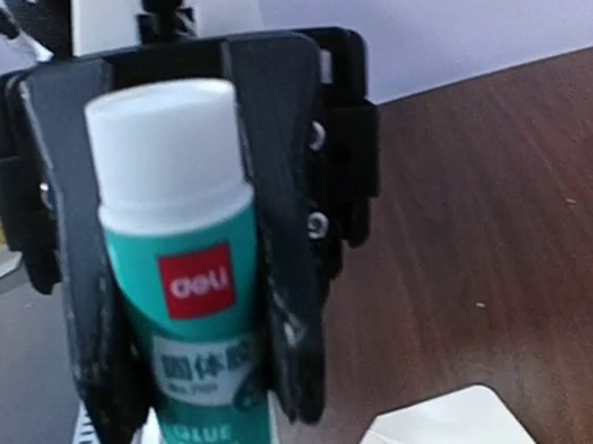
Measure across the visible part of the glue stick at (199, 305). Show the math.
Real span ≈ 1.6 cm
Edge pixels: (130, 314), (256, 298)
Span in pixels = √((256 − 130)² + (314 − 298)²) = 127 px
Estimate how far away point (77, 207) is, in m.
0.073
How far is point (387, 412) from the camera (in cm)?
40.4
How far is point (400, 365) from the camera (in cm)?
42.8
